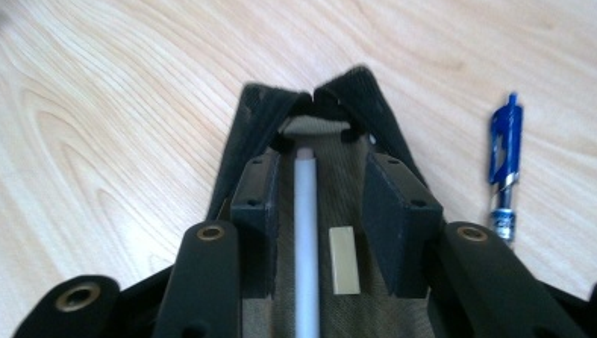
**If I'm looking through this camera, how far away is the eraser seen at column 343, row 272? In cm, please. Round it. Just the number.**
16

**How far are point column 126, row 21 and the eraser seen at column 343, row 272 from each other? In cm, please. Round it. Just the number.**
25

**Compute the depth of point column 237, row 252 in camera coordinates. In cm, please. Round it. Just the number.**
7

**Depth estimate for point column 293, row 25, please. In cm, please. Round it. Just the number.**
24

**Give me the range from the camera to point column 31, row 181. In cm, please. Round it. Just the number.**
22

**In three-dimensional space, how far apart are point column 476, row 100 and point column 31, row 181? In cm, please. Round it. Just the number.**
30

